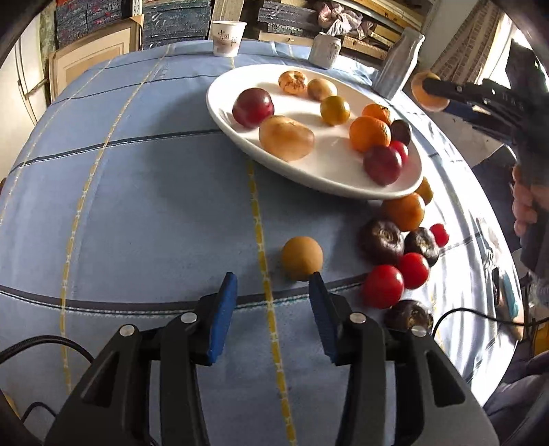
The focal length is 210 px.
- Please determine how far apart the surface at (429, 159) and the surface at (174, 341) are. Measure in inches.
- Around 16.2 in.
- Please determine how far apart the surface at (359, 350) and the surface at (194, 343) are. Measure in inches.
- Around 2.3 in.
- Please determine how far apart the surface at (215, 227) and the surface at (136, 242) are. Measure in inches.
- Around 2.4 in.
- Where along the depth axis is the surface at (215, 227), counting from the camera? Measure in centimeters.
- Around 14.6 cm.
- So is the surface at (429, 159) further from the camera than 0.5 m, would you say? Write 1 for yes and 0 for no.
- 0
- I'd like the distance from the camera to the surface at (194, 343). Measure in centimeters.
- Around 6.3 cm.
